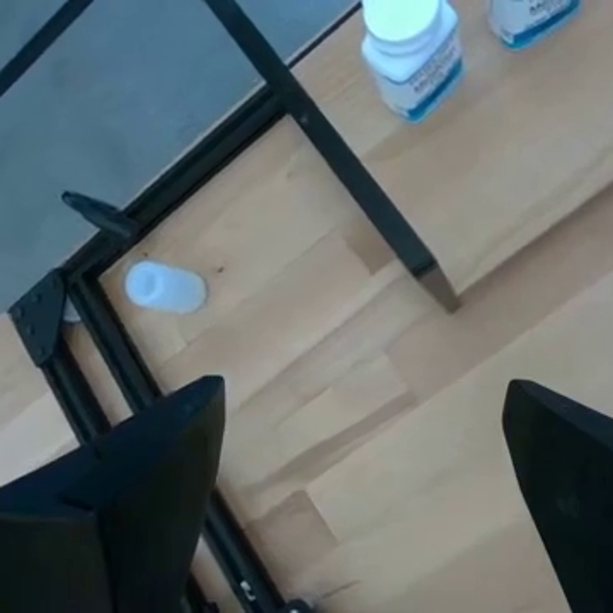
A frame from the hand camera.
Q1. If I widen the canvas only on the side opposite where the white bottle at pixel <166, 288> lies relative to the gripper, do I extend the right or left edge?
A1. right

Q2. If we keep only the pixel columns to the right of the small whitish medicine bottle at pixel <411, 50>'s center, is the white bottle at pixel <166, 288>'s center kept?
A2. no

Q3. Would tapping the small whitish medicine bottle at pixel <411, 50> from the left move it closer to the middle of the image?
A3. no

